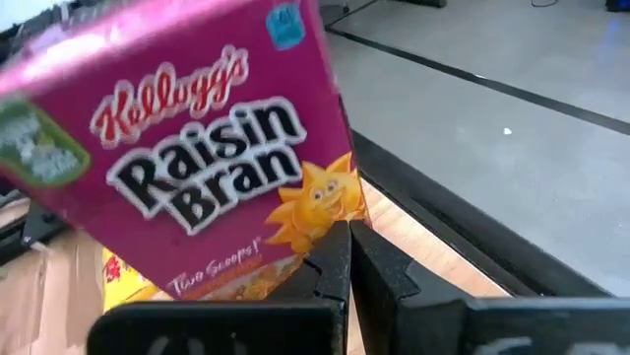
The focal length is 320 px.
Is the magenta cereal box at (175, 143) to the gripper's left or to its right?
left
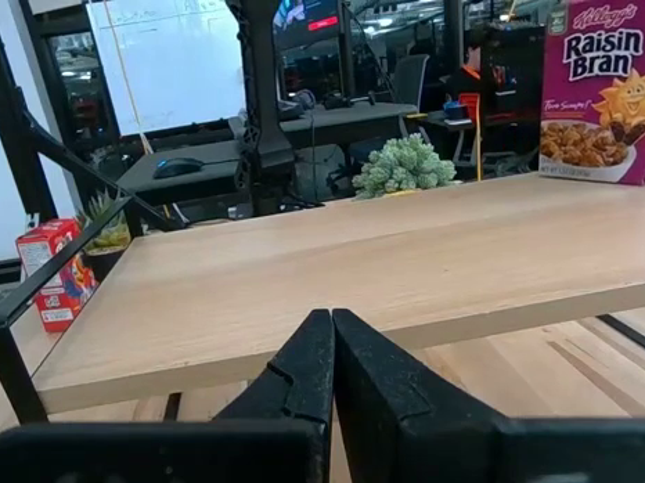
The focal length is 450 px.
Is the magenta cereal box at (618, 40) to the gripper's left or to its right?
right
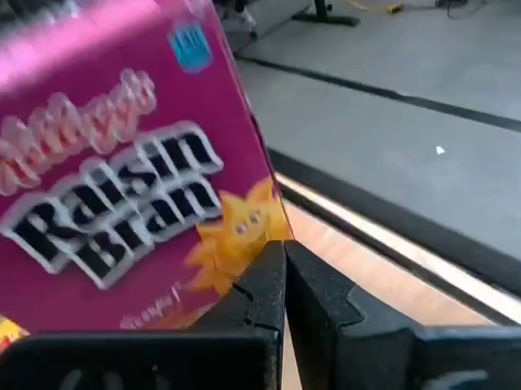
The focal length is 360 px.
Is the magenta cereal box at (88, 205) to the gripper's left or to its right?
left
